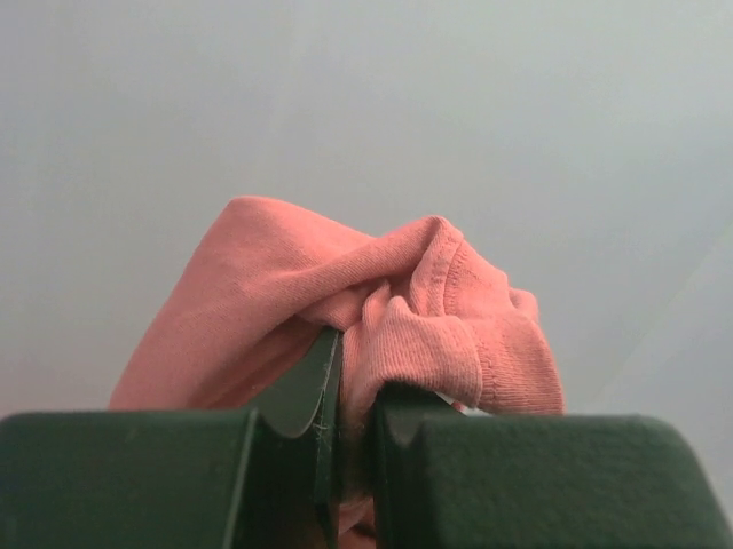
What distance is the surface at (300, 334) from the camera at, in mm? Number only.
125
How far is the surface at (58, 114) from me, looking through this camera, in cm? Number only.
37.7
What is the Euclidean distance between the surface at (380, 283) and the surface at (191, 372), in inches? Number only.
2.4
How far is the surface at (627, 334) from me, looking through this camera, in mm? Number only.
866
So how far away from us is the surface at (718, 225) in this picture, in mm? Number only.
767
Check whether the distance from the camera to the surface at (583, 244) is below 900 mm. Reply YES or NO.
YES.
